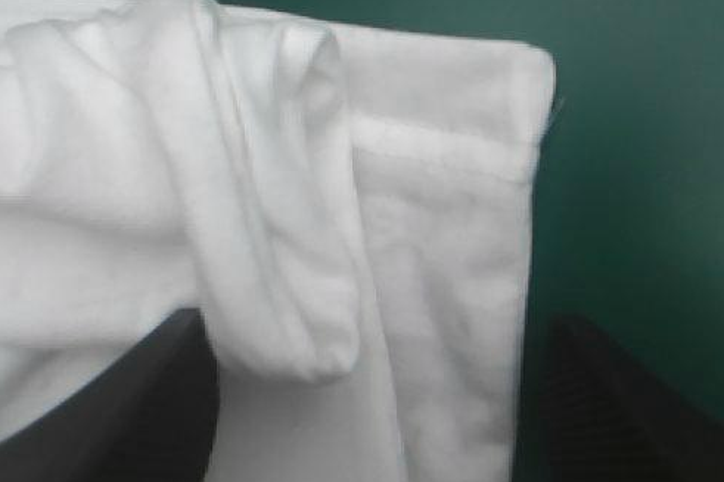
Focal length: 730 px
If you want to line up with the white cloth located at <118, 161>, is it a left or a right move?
For the white cloth located at <118, 161>, it's left.
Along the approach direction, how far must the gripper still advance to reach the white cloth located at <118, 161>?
Around 1 cm forward.
